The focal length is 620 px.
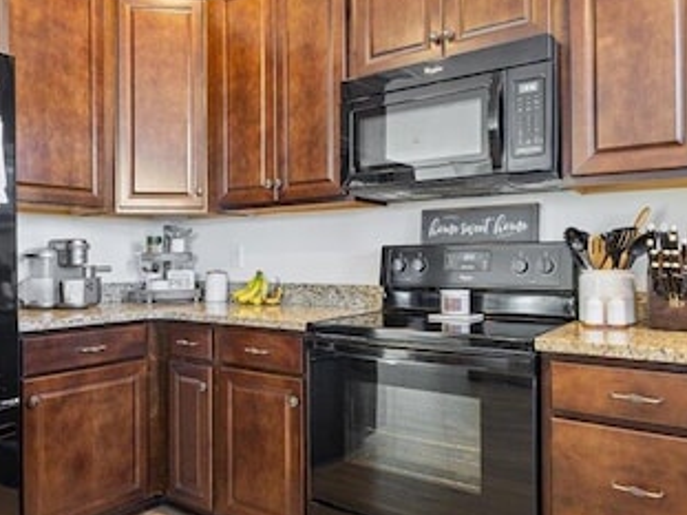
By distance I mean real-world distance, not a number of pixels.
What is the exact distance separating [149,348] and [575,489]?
169cm

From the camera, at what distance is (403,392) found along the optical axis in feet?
6.62

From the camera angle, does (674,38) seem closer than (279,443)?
Yes

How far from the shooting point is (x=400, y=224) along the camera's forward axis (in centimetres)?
274

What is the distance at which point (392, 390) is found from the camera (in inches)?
80.3

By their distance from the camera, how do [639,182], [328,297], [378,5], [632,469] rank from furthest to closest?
[328,297]
[378,5]
[639,182]
[632,469]

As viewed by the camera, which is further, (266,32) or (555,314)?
(266,32)

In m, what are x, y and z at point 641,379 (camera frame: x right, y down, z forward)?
(0.74, 0.30, 1.66)

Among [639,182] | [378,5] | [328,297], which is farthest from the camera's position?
[328,297]

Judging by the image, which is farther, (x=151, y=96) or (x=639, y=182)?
(x=151, y=96)

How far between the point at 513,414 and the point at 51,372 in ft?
5.23

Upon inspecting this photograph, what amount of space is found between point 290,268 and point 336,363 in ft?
3.21

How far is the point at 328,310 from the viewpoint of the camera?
9.15 ft

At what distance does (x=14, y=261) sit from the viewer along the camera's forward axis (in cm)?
185

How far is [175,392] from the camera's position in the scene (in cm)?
259

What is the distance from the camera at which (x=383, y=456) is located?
2.06m

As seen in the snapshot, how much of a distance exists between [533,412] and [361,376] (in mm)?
564

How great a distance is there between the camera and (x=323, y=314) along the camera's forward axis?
2.55 meters

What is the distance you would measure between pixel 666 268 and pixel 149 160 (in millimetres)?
2118

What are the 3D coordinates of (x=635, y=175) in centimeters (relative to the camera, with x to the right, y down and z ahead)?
(87, -25, 198)

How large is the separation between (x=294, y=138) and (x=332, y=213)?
0.45 meters

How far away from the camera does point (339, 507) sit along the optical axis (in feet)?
7.05

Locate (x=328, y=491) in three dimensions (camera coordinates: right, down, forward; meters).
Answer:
(-0.07, 0.81, 2.17)
